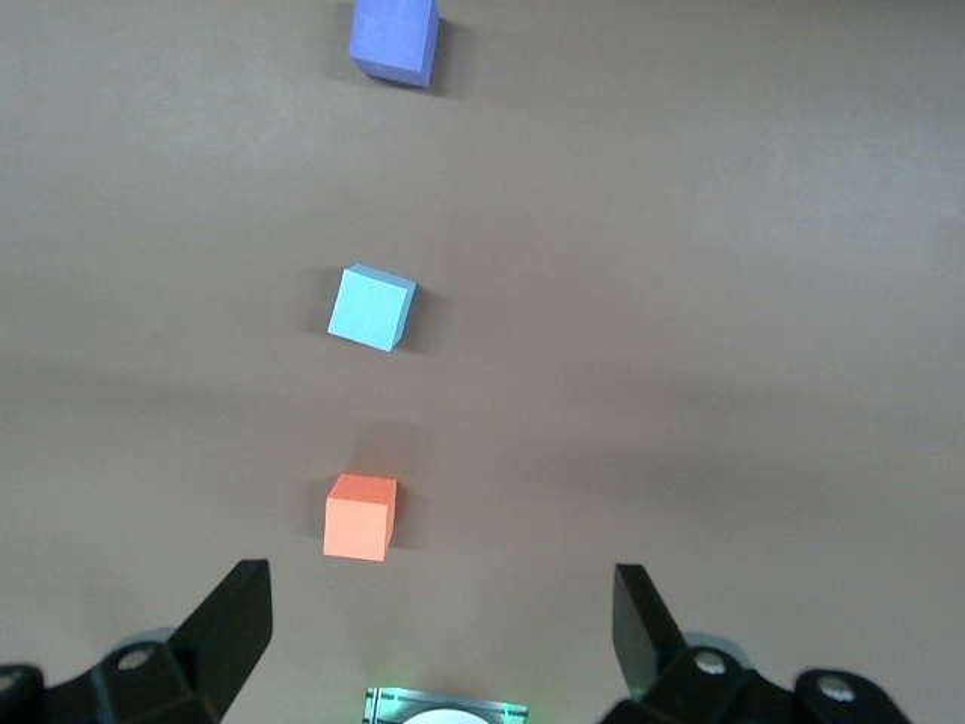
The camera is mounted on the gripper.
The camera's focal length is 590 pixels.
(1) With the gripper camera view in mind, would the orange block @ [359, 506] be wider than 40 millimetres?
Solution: Yep.
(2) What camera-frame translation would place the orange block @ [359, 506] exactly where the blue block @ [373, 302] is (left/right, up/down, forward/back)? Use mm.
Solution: 24 to the right, then 193 up, then 53 back
